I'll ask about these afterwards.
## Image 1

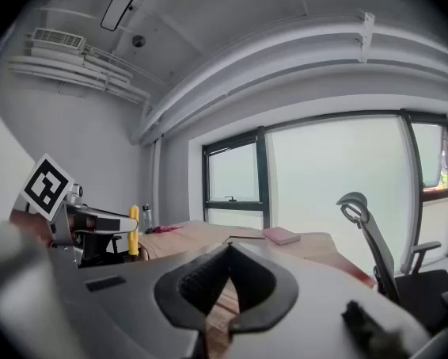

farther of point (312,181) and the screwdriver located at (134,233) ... point (312,181)
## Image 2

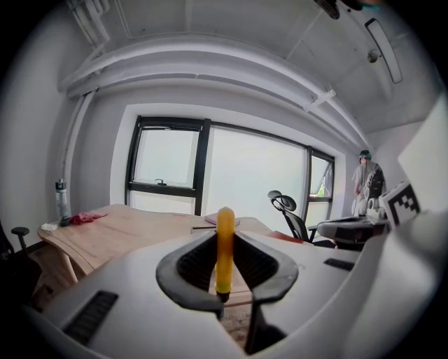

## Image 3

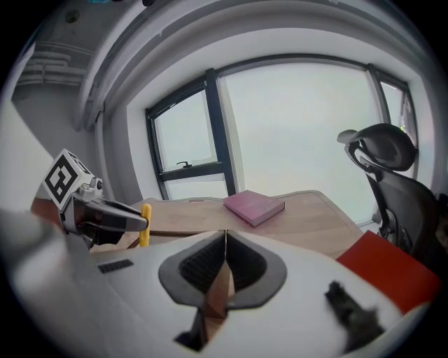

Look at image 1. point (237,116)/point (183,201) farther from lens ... point (183,201)
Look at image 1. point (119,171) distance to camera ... 171 centimetres
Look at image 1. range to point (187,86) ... 91 centimetres
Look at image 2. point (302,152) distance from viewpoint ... 156 centimetres
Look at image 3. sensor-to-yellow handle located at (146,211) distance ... 16 centimetres
